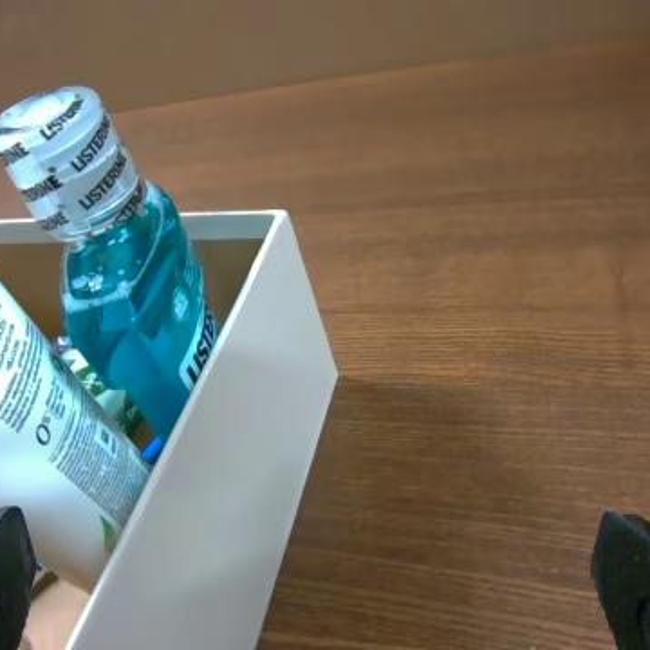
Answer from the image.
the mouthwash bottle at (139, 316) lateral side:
left
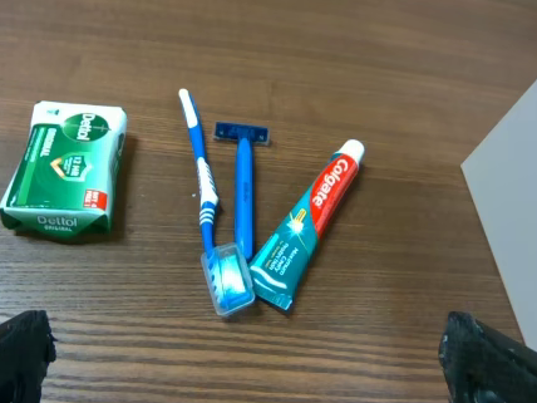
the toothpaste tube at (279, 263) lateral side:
right
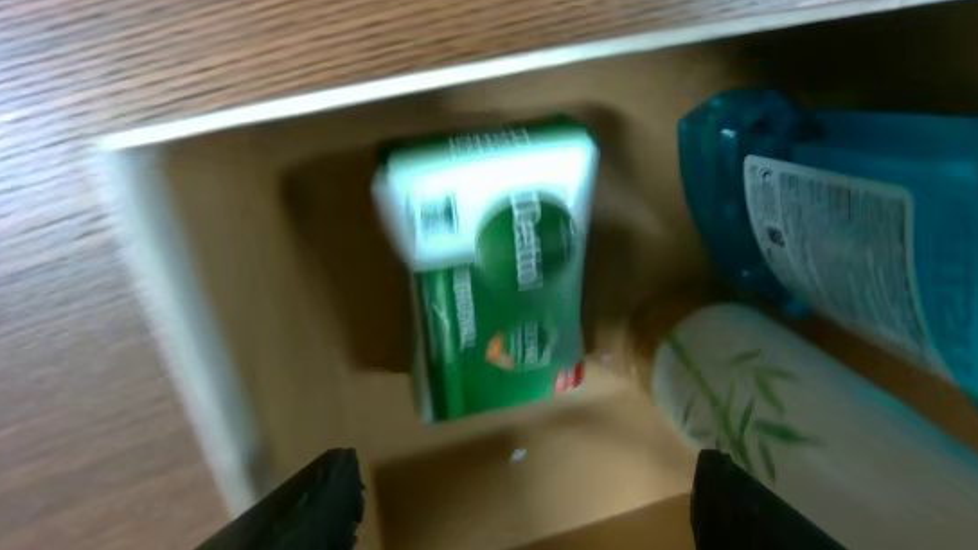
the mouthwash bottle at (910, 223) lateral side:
right
